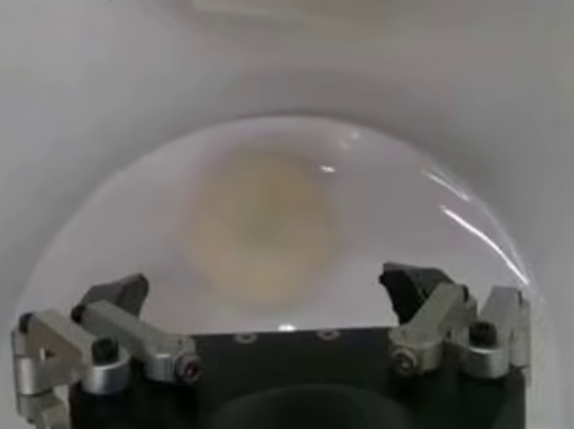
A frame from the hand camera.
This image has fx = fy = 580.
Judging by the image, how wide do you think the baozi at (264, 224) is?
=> ~3.2 in
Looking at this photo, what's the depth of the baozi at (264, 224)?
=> ~13.0 in
